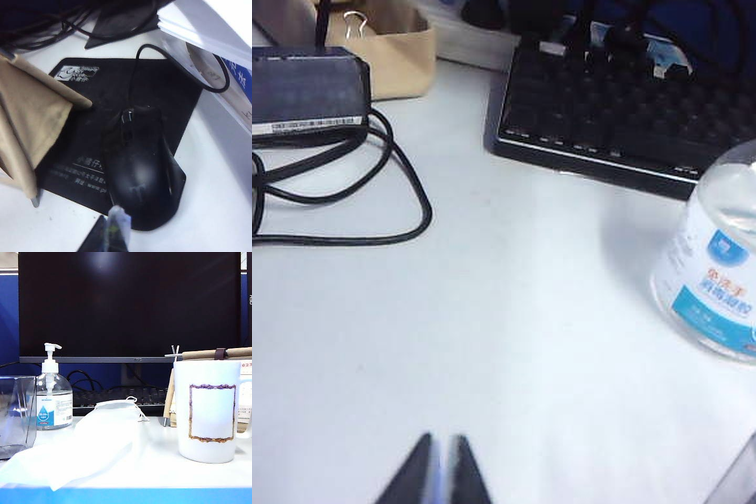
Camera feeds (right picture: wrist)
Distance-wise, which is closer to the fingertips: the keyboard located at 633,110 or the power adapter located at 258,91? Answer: the power adapter
